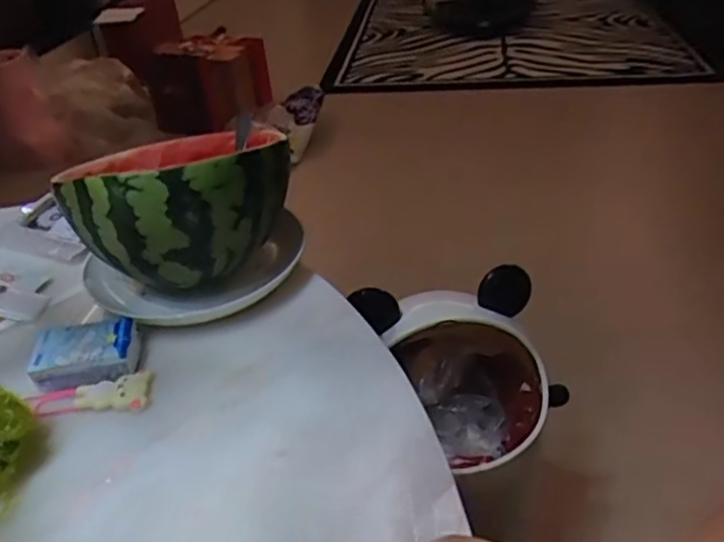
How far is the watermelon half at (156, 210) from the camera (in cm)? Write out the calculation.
Endpoints: (57, 203), (289, 146)
Physical size ≈ 20.9 cm
Size in pixels = √((289 − 57)² + (203 − 146)²) = 239 px
Focal length ≈ 650 px
Distance = focal length × physical size ÷ size in pixels = 650 × 20.9 ÷ 239 = 56.8 cm
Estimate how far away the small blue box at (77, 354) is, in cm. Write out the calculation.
Endpoints: (27, 365), (140, 346)
Physical size ≈ 9.0 cm
Size in pixels = √((140 − 27)² + (365 − 346)²) = 115 px
Distance = focal length × physical size ÷ size in pixels = 650 × 9.0 ÷ 115 = 50.9 cm
